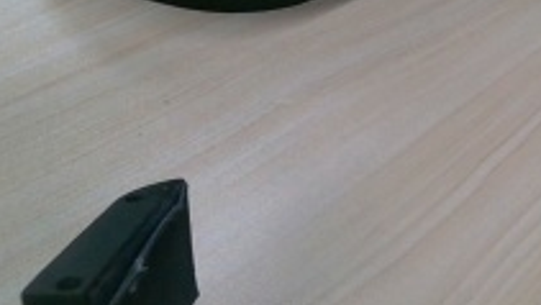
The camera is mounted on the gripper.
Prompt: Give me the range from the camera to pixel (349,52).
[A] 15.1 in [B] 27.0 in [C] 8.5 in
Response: [C] 8.5 in

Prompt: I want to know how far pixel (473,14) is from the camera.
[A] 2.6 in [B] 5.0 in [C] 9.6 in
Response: [C] 9.6 in

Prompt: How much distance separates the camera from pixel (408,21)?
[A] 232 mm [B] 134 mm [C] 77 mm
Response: [A] 232 mm

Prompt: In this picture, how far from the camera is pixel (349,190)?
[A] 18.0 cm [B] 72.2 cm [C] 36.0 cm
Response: [A] 18.0 cm

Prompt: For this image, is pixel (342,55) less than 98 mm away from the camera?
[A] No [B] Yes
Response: [A] No

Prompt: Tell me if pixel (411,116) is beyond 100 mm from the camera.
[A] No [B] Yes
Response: [B] Yes

